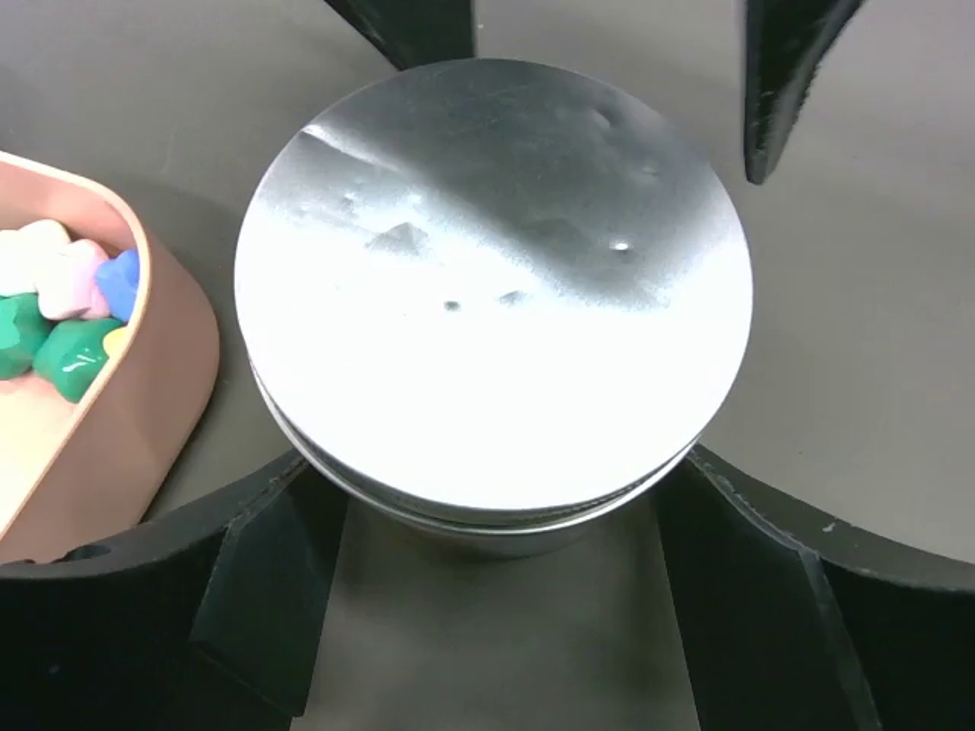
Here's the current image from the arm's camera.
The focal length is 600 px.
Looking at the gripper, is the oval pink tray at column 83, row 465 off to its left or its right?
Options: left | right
left
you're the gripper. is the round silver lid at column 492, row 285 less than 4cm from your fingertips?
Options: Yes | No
No
